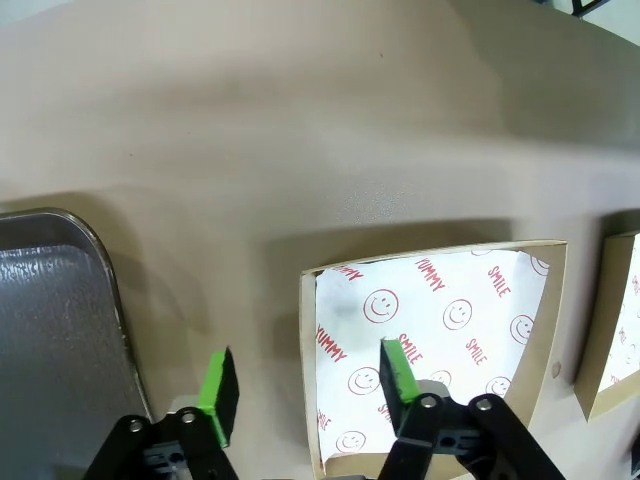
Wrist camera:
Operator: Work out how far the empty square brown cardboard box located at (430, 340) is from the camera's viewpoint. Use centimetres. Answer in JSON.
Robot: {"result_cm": 18.2}
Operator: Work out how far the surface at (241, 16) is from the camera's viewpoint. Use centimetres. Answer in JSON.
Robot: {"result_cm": 13.7}
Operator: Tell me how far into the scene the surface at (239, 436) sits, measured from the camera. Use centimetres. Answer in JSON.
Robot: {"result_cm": 18.2}
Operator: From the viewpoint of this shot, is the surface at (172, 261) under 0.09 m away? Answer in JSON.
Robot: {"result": false}
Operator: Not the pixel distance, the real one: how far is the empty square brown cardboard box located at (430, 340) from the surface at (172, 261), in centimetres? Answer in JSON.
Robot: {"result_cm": 13.6}
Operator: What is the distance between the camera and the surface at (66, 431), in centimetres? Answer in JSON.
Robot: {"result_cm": 16.2}
